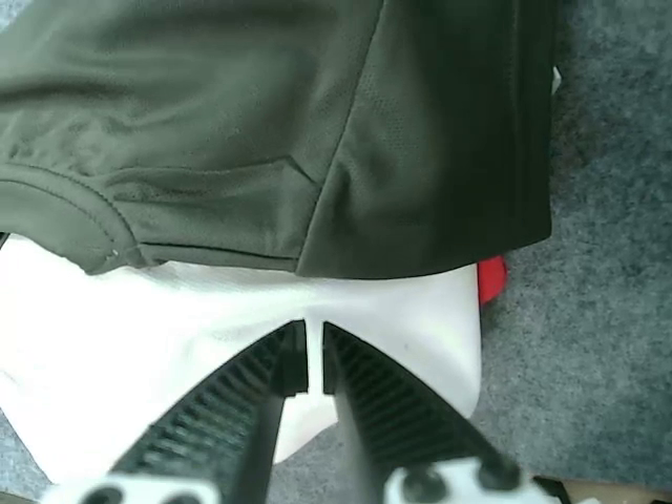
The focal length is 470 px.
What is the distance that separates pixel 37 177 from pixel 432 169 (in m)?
0.14

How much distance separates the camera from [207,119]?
0.503 feet

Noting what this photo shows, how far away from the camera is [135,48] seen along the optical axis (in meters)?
0.15

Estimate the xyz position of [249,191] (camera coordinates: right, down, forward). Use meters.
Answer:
(-0.028, -0.020, 0.154)

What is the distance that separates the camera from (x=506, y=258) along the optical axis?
22.3 cm

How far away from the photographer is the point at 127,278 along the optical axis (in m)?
0.15

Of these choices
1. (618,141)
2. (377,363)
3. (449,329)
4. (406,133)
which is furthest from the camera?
(618,141)

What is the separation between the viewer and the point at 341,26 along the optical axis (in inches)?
5.59

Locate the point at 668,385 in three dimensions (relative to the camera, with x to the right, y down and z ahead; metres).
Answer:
(0.153, 0.061, 0.217)

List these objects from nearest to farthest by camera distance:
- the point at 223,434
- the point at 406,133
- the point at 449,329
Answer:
1. the point at 223,434
2. the point at 406,133
3. the point at 449,329

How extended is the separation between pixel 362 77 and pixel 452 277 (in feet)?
0.25

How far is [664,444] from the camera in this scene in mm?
220

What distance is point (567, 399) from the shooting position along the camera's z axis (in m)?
0.23

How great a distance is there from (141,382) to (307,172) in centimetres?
8.8

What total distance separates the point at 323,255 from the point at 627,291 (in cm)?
15.3

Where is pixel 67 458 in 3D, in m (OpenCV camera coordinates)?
(-0.102, 0.079, 0.182)

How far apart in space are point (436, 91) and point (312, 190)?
0.161 ft

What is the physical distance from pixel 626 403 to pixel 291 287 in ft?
0.57

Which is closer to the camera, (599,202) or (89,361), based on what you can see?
(89,361)

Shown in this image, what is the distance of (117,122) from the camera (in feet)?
0.53

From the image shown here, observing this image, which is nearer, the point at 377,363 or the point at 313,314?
the point at 377,363

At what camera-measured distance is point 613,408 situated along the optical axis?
0.730 feet

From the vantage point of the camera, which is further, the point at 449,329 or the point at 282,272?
the point at 449,329
